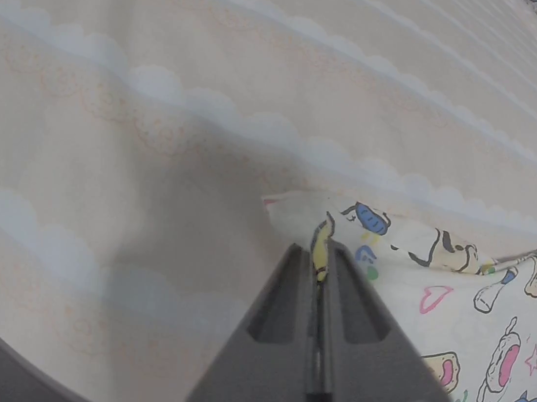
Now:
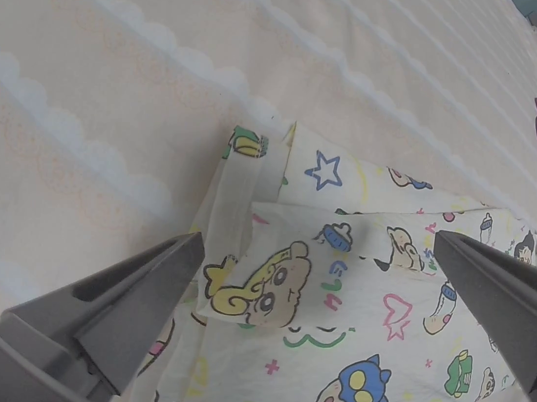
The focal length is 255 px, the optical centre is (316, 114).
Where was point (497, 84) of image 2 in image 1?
[535, 123]
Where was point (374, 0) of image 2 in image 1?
[346, 87]
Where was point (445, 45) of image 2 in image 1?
[473, 108]
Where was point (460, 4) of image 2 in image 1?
[466, 14]
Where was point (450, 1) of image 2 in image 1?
[455, 16]
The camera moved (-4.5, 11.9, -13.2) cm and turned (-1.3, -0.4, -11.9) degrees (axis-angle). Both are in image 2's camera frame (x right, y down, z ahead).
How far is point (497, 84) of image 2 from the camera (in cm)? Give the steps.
In image 1: (535, 123)
Lens distortion: too large to triangulate
Estimated depth ≈ 40.2 cm
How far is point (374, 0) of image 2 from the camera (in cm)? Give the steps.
In image 1: (346, 87)
Lens distortion: too large to triangulate
Estimated depth ≈ 28.2 cm
